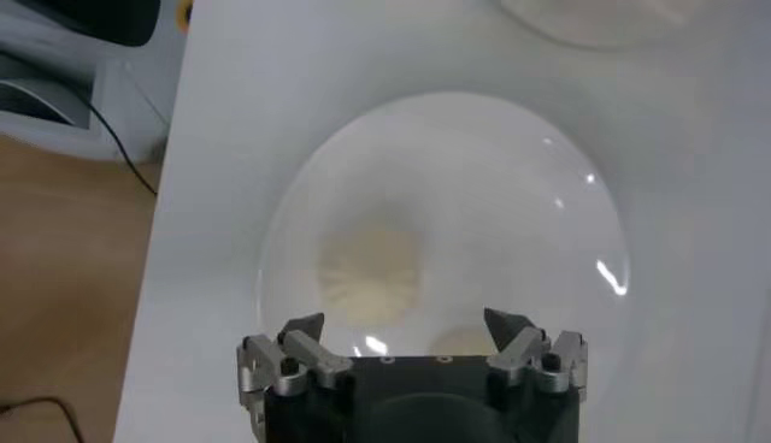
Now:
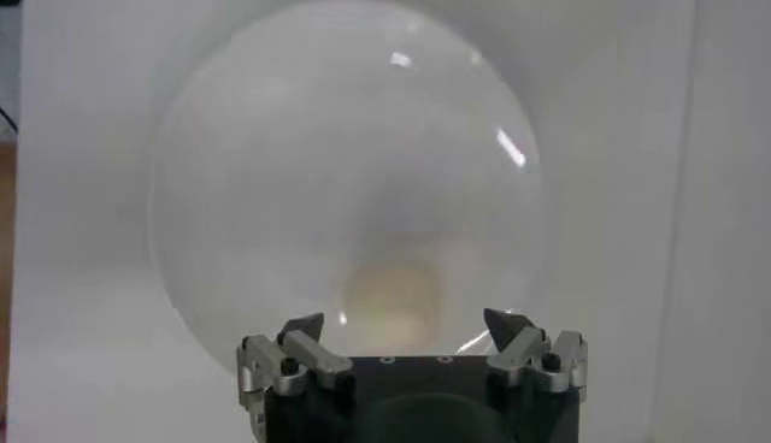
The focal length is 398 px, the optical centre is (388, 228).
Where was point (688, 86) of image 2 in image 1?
out of view
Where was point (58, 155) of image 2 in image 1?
[186, 215]
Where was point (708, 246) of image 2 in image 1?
out of view
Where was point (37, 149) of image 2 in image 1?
[171, 209]
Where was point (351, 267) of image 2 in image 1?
[429, 339]
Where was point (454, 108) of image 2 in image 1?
[545, 194]
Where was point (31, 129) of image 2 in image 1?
[169, 191]
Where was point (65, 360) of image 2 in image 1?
[167, 399]
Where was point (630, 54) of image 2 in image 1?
[730, 146]
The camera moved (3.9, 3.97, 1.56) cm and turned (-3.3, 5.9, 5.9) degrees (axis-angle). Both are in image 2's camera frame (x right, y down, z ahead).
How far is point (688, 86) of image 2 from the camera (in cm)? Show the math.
Match in image 1: out of view, so can't triangulate
Estimated depth: about 42.3 cm
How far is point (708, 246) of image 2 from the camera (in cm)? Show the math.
Match in image 1: out of view, so can't triangulate
Estimated depth: about 40.6 cm
